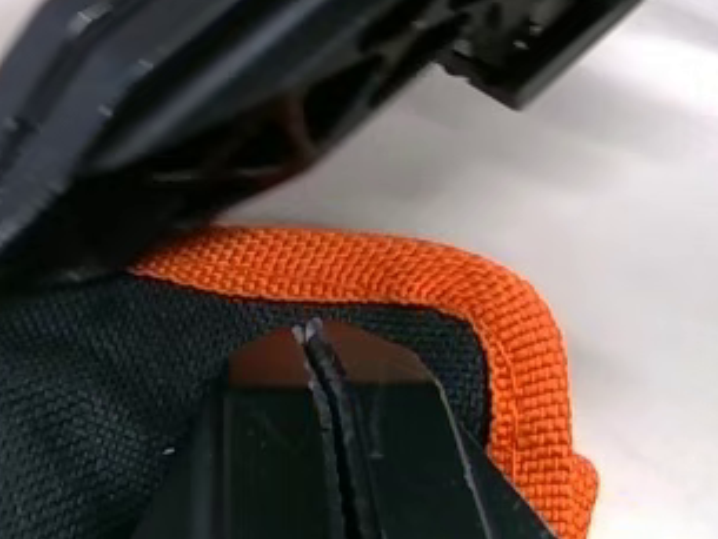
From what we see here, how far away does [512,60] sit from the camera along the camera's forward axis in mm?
127

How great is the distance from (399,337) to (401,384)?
0.030 meters

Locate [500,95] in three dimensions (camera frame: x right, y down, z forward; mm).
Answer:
(19, -23, 128)

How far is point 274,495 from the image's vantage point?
65mm

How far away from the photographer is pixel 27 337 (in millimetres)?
96

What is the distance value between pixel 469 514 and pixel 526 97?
75 millimetres

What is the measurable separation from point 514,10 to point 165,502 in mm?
80

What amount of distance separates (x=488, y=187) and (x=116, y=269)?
61 mm

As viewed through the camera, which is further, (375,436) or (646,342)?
(646,342)

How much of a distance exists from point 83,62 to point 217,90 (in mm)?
15

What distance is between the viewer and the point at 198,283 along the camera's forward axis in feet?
0.374

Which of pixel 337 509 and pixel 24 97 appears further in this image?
pixel 24 97

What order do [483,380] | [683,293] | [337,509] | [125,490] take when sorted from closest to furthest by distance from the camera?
1. [337,509]
2. [125,490]
3. [483,380]
4. [683,293]

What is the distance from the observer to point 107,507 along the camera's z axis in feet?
0.277

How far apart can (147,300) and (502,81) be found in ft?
0.183

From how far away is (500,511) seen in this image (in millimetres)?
68

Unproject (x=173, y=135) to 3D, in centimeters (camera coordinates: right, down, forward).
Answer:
(-1.9, -1.4, 9.3)

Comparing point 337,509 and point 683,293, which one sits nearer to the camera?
point 337,509

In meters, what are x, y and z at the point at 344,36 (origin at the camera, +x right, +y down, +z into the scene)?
(-0.002, -0.024, 0.097)

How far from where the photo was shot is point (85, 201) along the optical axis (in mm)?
94

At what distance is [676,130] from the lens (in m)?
0.162

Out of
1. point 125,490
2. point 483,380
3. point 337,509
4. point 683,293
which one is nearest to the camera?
point 337,509

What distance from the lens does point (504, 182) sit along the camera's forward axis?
144 mm
